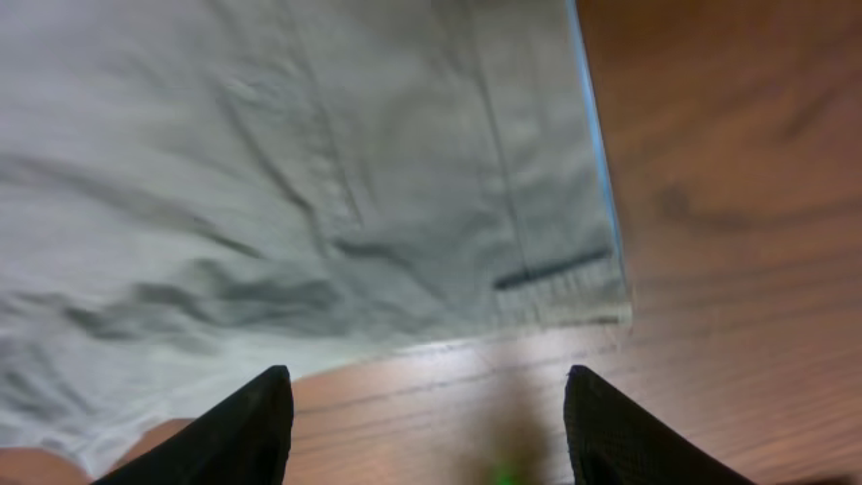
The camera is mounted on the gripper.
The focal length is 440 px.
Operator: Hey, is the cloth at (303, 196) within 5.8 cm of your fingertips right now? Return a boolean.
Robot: false
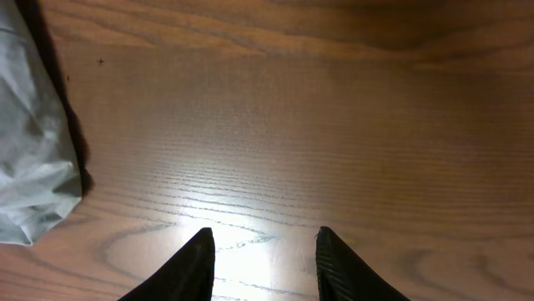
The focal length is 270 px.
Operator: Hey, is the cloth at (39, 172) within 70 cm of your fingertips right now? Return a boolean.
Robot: true
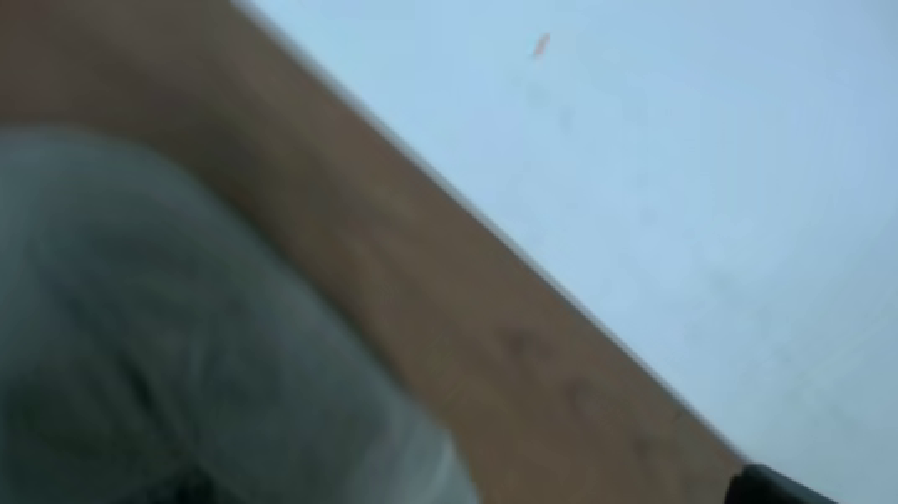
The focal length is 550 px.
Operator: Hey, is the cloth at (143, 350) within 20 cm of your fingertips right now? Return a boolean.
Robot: false
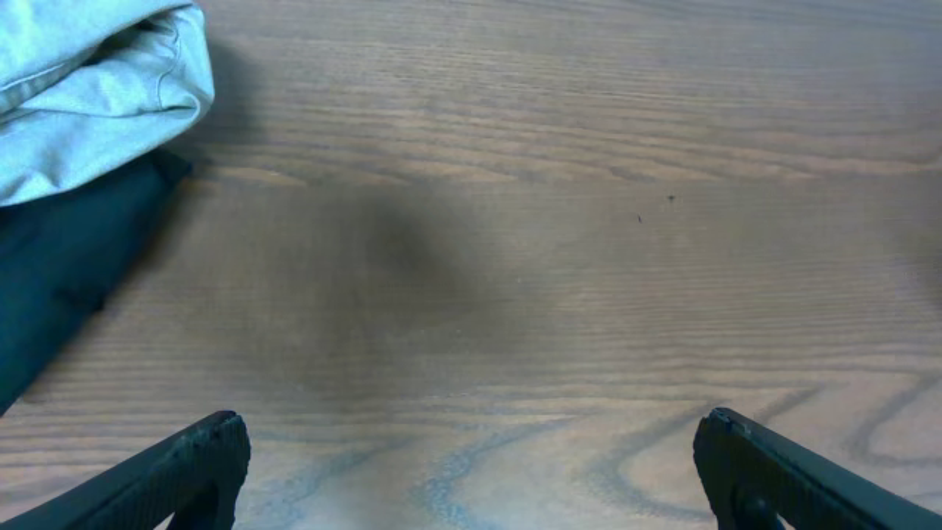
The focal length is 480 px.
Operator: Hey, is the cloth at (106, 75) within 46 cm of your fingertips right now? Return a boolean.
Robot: true
